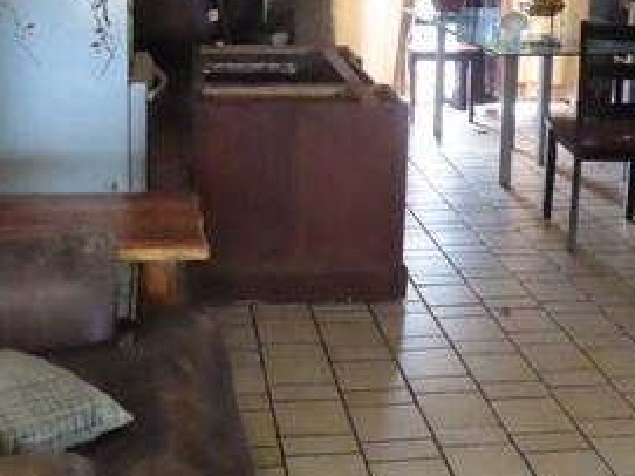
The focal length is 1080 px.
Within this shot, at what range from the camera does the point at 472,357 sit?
10.7ft

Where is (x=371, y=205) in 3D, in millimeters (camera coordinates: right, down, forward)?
(181, -111, 3580)

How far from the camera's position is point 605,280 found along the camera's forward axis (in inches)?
153

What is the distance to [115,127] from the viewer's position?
3273 mm

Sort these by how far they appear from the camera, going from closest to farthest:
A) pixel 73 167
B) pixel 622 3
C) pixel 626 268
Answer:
pixel 73 167 → pixel 626 268 → pixel 622 3

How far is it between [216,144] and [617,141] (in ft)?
5.55

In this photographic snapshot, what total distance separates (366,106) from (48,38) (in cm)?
102

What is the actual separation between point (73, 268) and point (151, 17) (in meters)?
3.48

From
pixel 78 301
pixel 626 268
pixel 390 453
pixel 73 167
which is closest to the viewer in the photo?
pixel 78 301

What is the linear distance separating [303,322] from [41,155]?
966 mm

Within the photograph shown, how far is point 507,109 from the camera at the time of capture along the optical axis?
500 cm

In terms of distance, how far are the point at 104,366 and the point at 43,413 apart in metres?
0.37

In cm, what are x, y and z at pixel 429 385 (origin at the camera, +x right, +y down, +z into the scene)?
(32, 41, 308)

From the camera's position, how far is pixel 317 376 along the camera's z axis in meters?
3.12

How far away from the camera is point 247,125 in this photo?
348 centimetres

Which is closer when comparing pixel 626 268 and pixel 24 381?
pixel 24 381

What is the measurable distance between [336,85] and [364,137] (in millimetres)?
264

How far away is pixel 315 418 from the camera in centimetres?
288

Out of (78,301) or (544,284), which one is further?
(544,284)

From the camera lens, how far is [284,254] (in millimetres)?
3614

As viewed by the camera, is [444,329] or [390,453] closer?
[390,453]

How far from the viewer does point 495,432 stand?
9.28ft

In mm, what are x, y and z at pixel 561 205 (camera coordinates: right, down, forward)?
(1097, -148, 4802)
